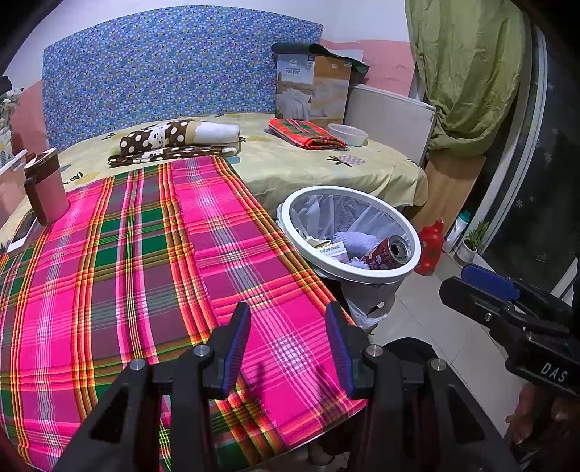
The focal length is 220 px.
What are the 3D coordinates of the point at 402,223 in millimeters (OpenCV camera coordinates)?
(215, -50, 376)

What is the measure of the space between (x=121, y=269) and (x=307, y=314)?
0.739ft

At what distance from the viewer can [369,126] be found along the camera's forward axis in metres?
1.144

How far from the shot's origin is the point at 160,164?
0.419 metres

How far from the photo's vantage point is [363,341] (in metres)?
0.085

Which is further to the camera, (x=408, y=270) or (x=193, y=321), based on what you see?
(x=408, y=270)

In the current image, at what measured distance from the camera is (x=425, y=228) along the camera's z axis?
967mm

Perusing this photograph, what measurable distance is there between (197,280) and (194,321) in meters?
0.050

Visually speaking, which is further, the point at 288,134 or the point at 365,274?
the point at 288,134

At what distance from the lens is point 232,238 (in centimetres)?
28.3

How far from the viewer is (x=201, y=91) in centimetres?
105.5

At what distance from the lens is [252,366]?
0.551 feet

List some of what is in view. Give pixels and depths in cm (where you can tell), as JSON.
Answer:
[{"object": "pink plaid cloth", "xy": [163, 254], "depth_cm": 24.6}, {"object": "white-rimmed trash bin", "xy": [290, 214], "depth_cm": 35.4}, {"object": "plastic bowl", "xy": [348, 133]}, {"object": "red plaid cloth", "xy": [306, 133], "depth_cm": 90.3}, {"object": "phone", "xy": [24, 234]}, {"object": "red drink can", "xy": [388, 252], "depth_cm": 29.2}]

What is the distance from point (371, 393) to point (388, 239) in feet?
0.903

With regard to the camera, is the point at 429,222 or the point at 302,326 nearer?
the point at 302,326

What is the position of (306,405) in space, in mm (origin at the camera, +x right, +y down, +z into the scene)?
(15, 122, 146)

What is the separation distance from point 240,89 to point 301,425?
159.3 centimetres

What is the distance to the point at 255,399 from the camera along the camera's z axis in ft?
0.475
